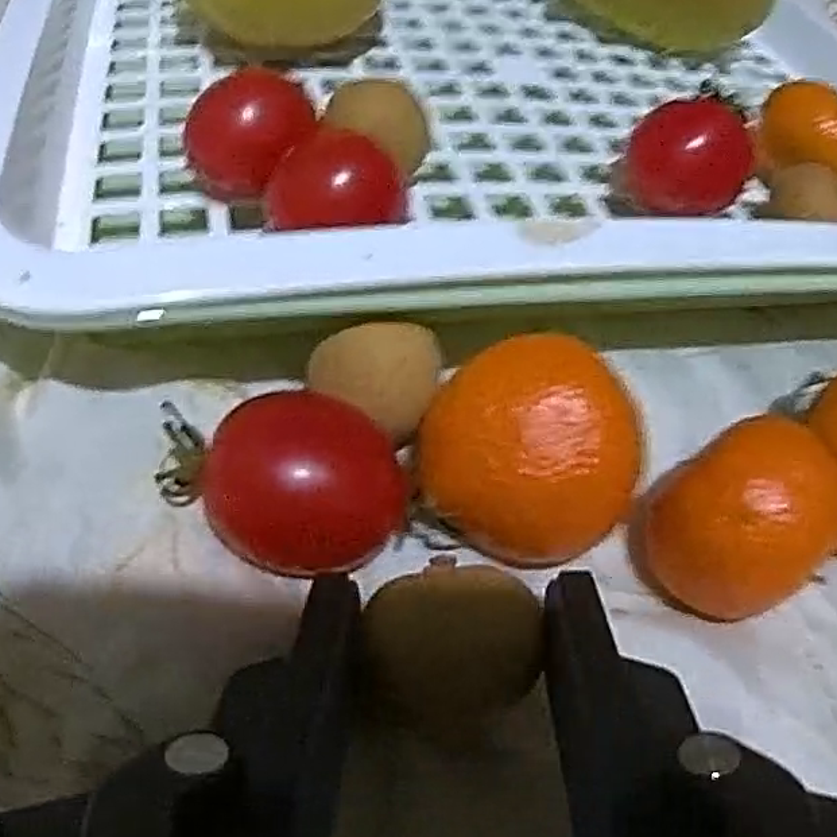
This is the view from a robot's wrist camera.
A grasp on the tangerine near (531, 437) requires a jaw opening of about 4cm.
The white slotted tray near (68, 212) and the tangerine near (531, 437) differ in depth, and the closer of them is the tangerine.
